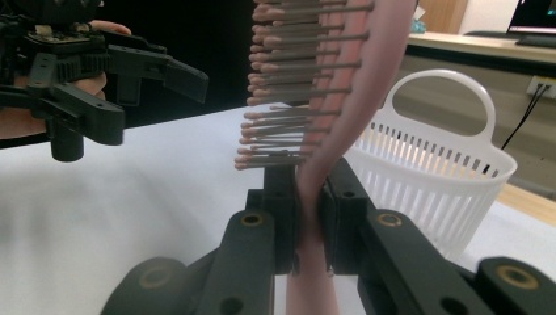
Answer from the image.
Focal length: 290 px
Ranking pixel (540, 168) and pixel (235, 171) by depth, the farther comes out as pixel (540, 168).
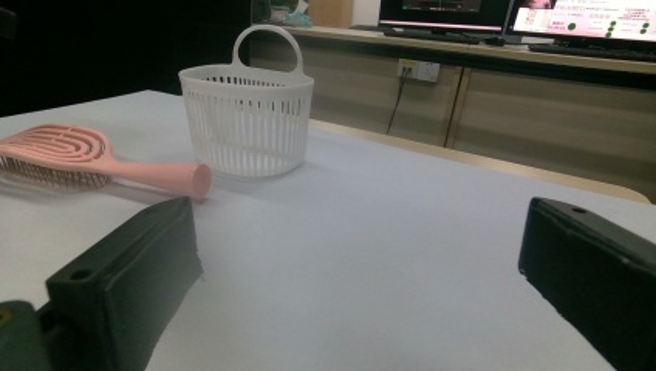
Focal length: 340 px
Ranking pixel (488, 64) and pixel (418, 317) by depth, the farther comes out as pixel (488, 64).
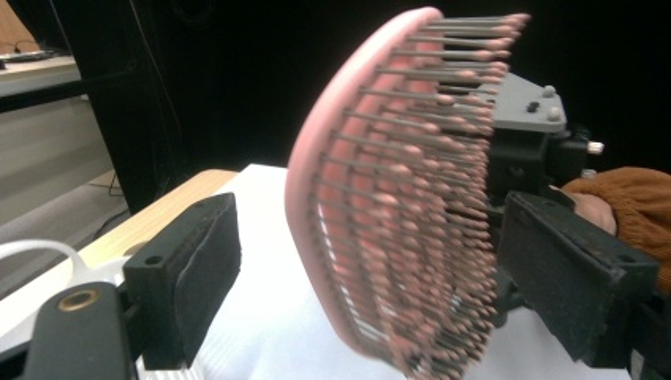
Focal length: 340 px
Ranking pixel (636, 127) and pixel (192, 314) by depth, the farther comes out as pixel (636, 127).
